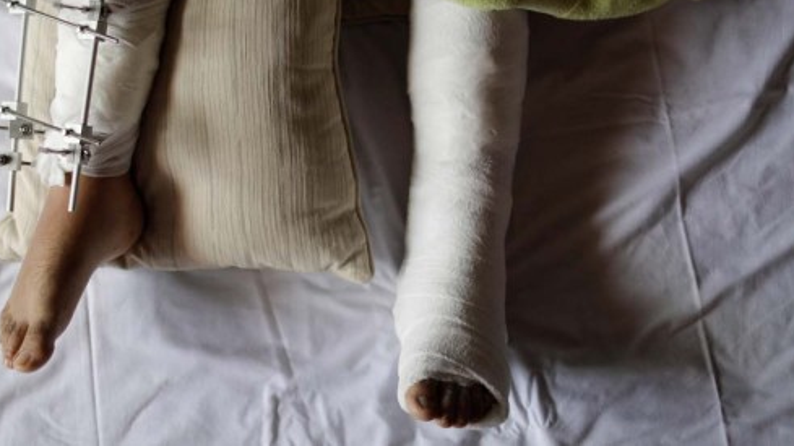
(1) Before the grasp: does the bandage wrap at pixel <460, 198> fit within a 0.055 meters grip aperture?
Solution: No
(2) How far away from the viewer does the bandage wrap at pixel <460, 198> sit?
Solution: I'd say 1.62 meters.
